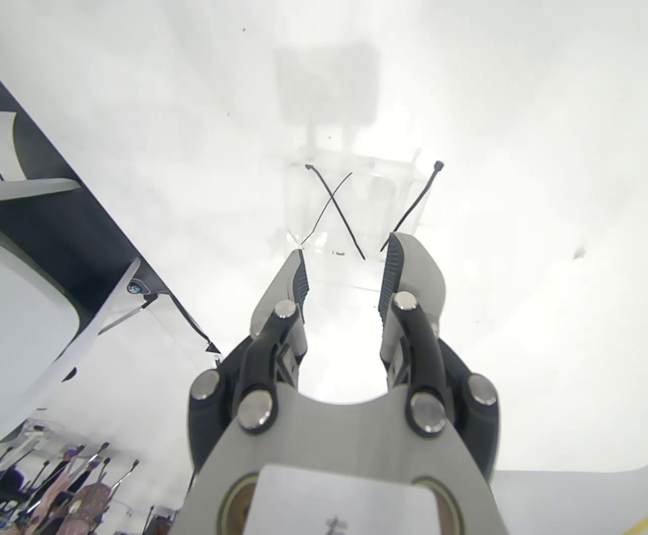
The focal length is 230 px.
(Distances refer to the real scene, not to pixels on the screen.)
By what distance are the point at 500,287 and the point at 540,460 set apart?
375mm

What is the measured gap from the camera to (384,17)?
0.133 meters

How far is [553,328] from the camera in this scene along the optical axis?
0.756ft

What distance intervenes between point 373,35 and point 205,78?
0.384 feet

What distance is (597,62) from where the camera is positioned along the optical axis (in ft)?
0.431

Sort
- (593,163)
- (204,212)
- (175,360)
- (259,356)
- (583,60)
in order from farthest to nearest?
(175,360) → (204,212) → (593,163) → (583,60) → (259,356)

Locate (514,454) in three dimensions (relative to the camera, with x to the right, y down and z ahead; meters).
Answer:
(0.273, 0.327, 0.361)

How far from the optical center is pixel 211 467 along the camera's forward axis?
4.9cm

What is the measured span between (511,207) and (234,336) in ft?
1.096

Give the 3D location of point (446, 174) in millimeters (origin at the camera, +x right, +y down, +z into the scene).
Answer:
(79, -58, 172)

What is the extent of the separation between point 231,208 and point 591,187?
28.6 centimetres

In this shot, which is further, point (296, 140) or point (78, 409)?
point (78, 409)

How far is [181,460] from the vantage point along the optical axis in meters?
2.399

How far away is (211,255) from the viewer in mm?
235

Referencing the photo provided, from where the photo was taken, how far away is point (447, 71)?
5.59 inches

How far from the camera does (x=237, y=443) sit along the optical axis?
5.2 cm

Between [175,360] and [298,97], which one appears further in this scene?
[175,360]
